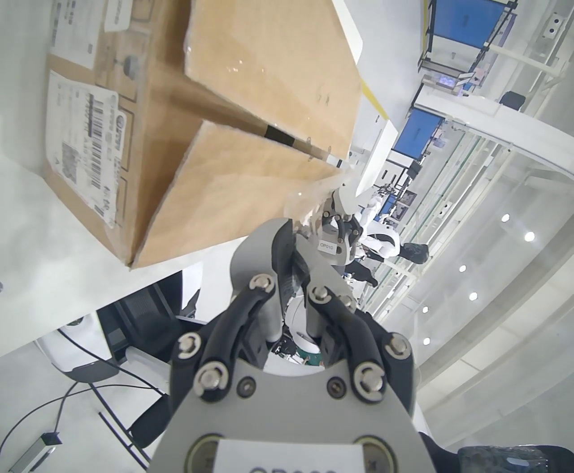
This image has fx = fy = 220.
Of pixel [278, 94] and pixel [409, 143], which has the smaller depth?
pixel [278, 94]
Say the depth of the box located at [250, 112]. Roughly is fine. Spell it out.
fourteen centimetres
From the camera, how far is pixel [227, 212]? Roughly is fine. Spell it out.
eighteen centimetres
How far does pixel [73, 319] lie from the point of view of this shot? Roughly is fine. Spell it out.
twenty-nine centimetres
